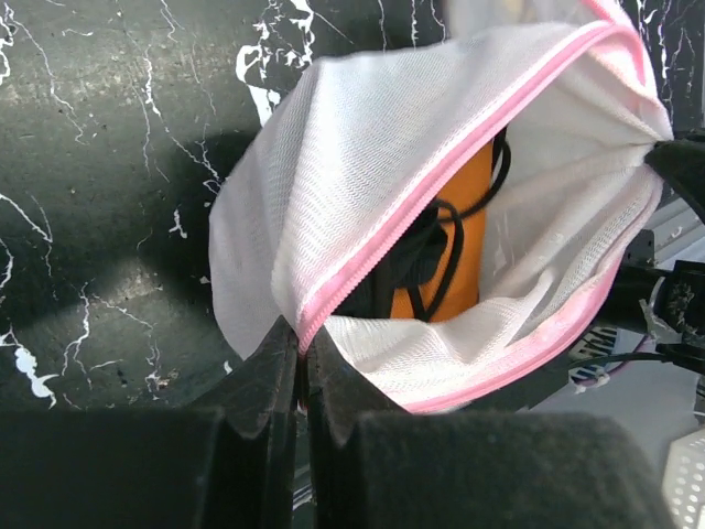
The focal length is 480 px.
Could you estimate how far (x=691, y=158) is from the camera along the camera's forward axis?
197 mm

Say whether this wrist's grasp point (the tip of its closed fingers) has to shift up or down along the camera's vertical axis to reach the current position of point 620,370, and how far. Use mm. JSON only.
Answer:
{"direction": "down", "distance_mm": 100}

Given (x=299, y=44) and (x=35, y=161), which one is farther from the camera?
(x=299, y=44)

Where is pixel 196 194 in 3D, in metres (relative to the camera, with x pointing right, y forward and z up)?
(-0.086, 0.255, 0.038)

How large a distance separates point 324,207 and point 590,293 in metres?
0.140

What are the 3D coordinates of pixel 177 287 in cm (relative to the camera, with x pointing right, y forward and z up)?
(-9.7, 25.6, -1.2)

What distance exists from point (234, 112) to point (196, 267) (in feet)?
0.290

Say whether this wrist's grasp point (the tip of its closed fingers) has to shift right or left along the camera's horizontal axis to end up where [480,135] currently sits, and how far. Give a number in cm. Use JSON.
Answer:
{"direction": "right", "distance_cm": 5.0}

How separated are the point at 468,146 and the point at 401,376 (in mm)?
79

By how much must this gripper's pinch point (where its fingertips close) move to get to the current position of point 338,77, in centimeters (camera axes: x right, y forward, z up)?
(1.2, 0.4, 7.9)

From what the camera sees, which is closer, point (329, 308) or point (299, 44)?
point (329, 308)

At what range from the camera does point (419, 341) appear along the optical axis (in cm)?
17.8

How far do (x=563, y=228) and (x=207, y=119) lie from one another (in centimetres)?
18.5

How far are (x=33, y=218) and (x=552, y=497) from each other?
0.808ft

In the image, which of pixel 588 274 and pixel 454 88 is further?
pixel 588 274

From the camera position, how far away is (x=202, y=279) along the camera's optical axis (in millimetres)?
264

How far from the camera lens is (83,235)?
8.86 inches

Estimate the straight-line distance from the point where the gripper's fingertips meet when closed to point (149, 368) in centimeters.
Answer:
14.8

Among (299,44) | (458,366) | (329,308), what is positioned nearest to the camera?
(329,308)

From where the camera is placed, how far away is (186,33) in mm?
239

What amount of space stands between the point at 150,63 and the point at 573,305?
8.99 inches

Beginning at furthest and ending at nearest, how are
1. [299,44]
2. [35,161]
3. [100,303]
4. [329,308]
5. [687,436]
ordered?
[687,436], [299,44], [100,303], [35,161], [329,308]

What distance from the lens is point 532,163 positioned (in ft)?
0.745

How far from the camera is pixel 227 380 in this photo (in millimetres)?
90

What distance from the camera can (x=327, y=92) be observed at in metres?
0.148

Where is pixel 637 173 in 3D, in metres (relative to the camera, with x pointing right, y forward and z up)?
(0.119, 0.211, 0.038)

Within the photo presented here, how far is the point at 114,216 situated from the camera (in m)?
0.232
